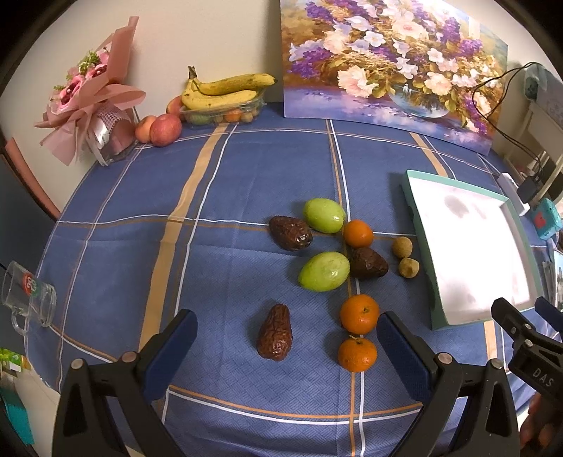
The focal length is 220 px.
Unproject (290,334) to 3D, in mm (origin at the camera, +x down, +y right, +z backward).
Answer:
(78, 5, -183)

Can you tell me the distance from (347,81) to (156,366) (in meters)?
0.500

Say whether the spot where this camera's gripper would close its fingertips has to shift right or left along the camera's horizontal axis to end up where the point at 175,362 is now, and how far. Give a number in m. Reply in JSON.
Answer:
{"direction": "left", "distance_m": 0.047}

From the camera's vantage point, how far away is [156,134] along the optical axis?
1.144 feet

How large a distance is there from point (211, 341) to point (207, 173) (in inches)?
9.97

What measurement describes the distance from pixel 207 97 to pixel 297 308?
453 mm

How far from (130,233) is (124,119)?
0.300m

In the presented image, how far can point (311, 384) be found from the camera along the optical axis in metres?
0.174

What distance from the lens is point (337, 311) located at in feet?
0.692

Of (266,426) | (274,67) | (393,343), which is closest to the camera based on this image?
(393,343)

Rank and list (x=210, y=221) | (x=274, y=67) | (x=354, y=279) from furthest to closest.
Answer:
(x=274, y=67) → (x=210, y=221) → (x=354, y=279)

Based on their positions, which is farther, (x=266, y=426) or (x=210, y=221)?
(x=210, y=221)

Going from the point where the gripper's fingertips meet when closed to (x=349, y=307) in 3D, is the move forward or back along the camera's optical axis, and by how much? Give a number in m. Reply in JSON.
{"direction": "forward", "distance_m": 0.056}

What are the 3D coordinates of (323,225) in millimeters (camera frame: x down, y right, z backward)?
(-24, 44, -241)

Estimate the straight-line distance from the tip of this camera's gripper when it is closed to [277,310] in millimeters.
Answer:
72

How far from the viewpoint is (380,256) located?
0.217 metres

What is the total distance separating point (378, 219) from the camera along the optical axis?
0.266 m

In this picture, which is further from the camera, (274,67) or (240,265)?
(274,67)

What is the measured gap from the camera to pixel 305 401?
16.5cm

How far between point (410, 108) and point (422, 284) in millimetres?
394

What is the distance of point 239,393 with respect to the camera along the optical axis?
0.170 meters

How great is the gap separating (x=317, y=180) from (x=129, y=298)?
304mm

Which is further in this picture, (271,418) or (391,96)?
(391,96)

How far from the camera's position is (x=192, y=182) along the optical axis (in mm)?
310

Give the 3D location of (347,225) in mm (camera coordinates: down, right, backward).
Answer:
(-25, 71, -235)

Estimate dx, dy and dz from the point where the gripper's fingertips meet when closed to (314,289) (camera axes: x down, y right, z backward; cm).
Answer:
(0.6, 2.9, -7.5)

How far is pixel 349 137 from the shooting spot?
359 millimetres
